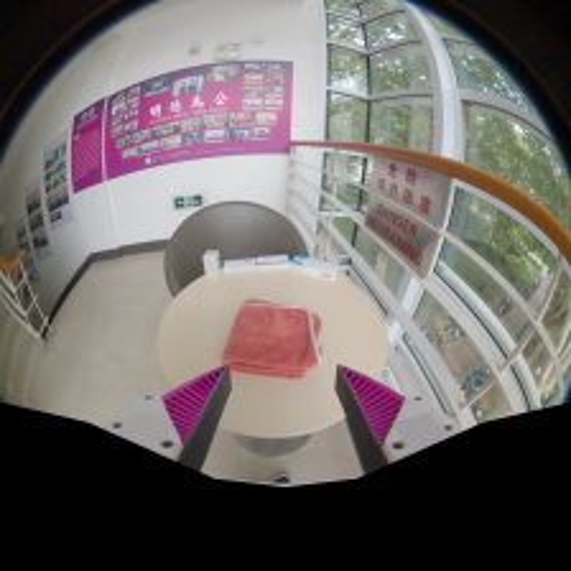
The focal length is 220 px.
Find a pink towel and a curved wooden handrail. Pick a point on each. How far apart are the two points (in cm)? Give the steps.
Pink towel: pixel (266, 337), depth: about 45.4 cm
Curved wooden handrail: pixel (442, 164), depth: about 38.3 cm
Offset across the image: about 59.0 cm
Depth offset = 45.4 - 38.3 = 7.1 cm
Straight-line distance = sqrt(offset across the image^2 + depth offset^2) = sqrt(59.0^2 + 7.1^2) = 59.4 cm
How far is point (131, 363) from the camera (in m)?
1.188
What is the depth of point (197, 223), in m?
1.209
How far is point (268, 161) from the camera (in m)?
2.125
